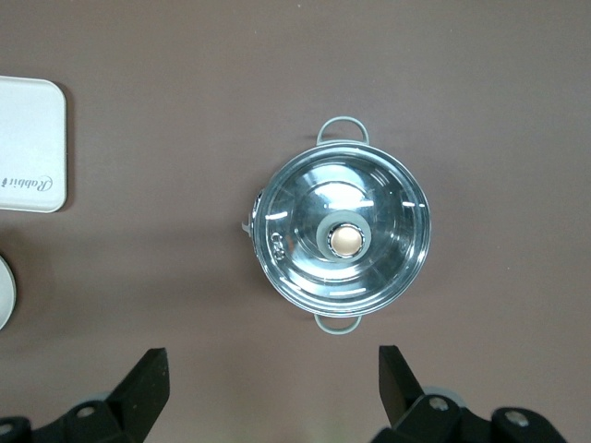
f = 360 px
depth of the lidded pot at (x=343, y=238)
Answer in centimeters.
About 43.6 centimeters from the camera.
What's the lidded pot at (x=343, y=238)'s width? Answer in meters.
0.244 meters
